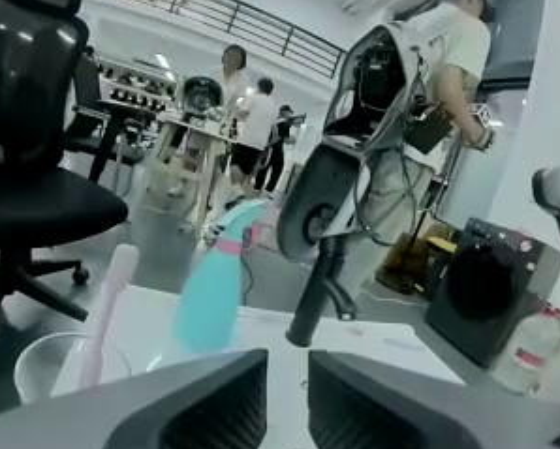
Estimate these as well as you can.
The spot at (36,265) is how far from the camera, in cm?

From the lens, the spot at (36,265) is about 78.2 cm away.

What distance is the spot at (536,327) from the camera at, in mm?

In this image, the depth of the spot at (536,327) is roughly 1221 mm.

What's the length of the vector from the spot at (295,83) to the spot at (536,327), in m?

Taking depth into account, the spot at (295,83) and the spot at (536,327) are 5.772 m apart.

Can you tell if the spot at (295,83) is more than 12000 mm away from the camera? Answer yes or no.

no

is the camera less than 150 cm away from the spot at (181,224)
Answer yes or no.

no

